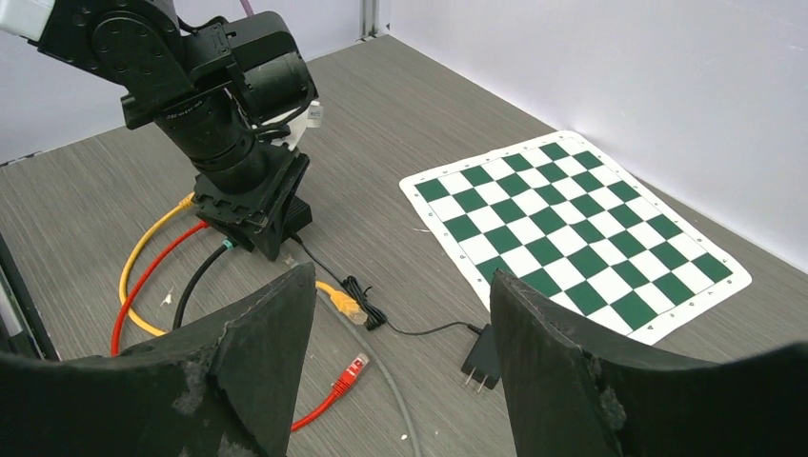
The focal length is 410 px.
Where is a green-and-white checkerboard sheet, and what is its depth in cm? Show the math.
Location: (534, 209)
Opposite edges: (461, 161), (669, 331)
Size in pixels = √((669 − 461)² + (331 − 161)²) = 269 px
Physical size ≈ 33.7 cm
Depth = focal length × physical size ÷ size in pixels = 410 × 33.7 ÷ 269 = 51.4 cm
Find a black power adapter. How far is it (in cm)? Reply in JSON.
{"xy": [480, 366], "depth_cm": 39.3}
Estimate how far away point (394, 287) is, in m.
0.46
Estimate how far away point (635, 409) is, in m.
0.06
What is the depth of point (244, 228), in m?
0.39
